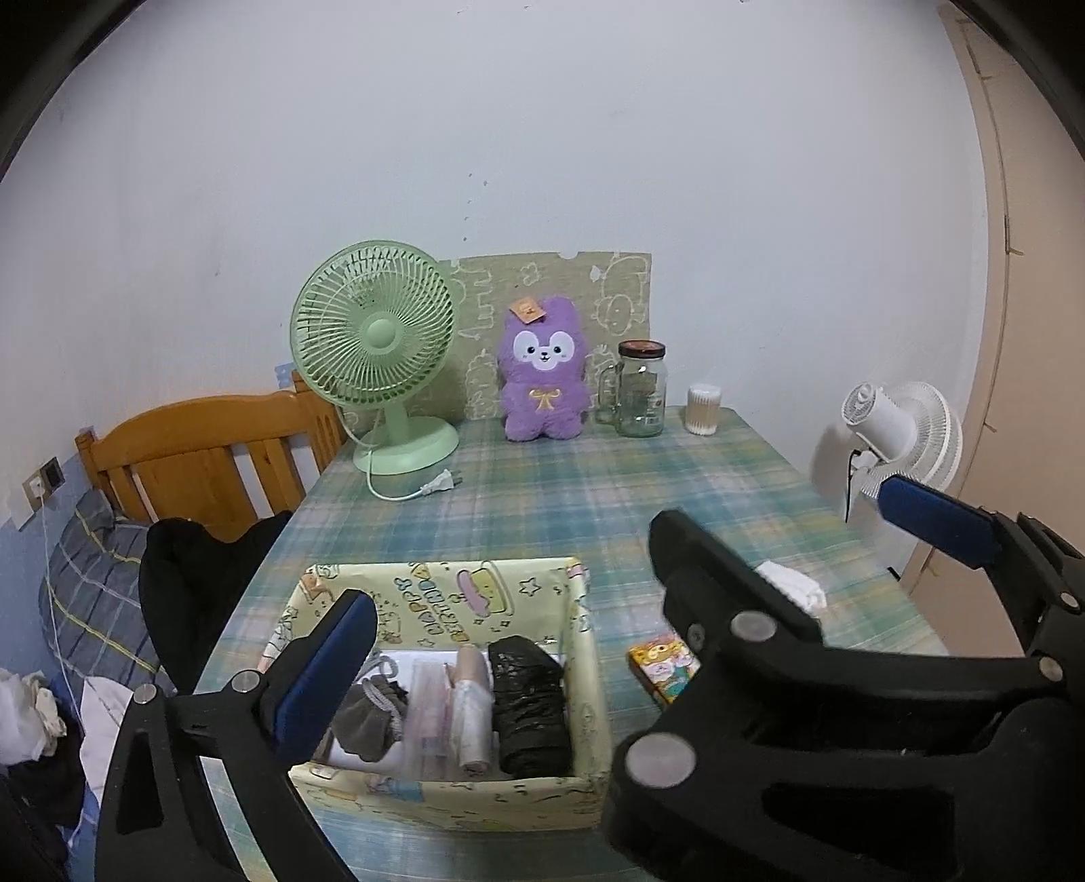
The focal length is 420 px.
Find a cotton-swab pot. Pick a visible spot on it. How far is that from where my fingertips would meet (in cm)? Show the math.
Where the fingertips would meet: pixel (546, 583), depth ≈ 13.1 cm
Cotton-swab pot: pixel (704, 409), depth ≈ 61.8 cm
Forward = object depth − fingertip depth = 61.8 − 13.1 = 48.7 cm
Right of the fingertips ≈ 24.7 cm
Down from the fingertips ≈ -13.7 cm
Straight-line distance = √(forward² + right² + down²) = √(48.7² + 24.7² + (-13.7)²) = 56.3 cm
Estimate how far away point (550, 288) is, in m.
0.629
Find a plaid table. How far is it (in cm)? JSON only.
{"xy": [543, 503], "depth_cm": 49.7}
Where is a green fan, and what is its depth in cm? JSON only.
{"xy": [380, 360], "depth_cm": 45.8}
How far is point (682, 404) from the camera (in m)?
0.742
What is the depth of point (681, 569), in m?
0.082
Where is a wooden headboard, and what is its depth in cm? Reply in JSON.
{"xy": [204, 454], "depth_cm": 67.5}
